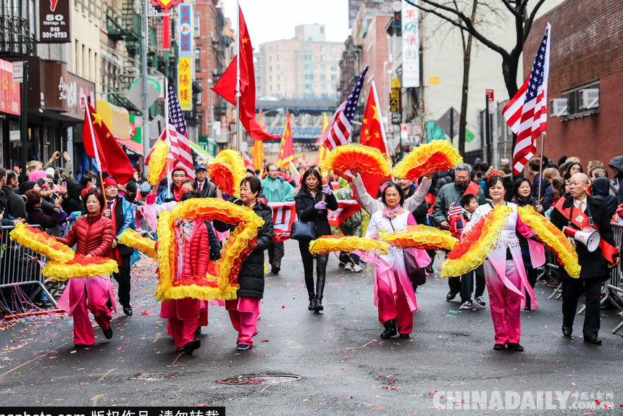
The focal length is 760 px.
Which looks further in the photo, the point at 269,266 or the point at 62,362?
the point at 269,266

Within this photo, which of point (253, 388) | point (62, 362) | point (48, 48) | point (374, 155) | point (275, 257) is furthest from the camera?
point (48, 48)

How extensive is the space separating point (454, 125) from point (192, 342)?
39.8 meters

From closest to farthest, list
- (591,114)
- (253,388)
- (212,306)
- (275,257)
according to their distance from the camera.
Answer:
(253,388) < (212,306) < (275,257) < (591,114)

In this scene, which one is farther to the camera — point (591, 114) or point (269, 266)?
point (591, 114)

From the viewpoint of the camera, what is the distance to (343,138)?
13617 mm

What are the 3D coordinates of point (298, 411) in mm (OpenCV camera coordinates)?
(-100, 1521, 5681)

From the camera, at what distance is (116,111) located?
95.1 feet

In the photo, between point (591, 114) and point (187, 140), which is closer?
point (187, 140)

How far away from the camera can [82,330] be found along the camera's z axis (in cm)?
831

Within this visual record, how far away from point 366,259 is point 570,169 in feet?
18.5

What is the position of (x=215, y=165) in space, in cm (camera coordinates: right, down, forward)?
(-109, -48, 864)

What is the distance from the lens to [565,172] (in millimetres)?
13039

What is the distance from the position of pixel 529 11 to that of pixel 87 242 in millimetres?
40265

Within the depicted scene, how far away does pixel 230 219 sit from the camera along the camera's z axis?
7.63 meters

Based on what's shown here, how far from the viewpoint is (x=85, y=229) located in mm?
8659

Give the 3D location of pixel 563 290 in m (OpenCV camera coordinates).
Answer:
(2.97, 0.97, 8.94)

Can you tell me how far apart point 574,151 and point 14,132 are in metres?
16.0

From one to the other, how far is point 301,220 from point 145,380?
4668mm

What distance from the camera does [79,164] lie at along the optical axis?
30.9 metres

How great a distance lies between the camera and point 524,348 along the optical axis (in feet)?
26.5

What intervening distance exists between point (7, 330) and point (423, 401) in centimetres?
582

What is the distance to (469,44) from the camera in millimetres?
29429
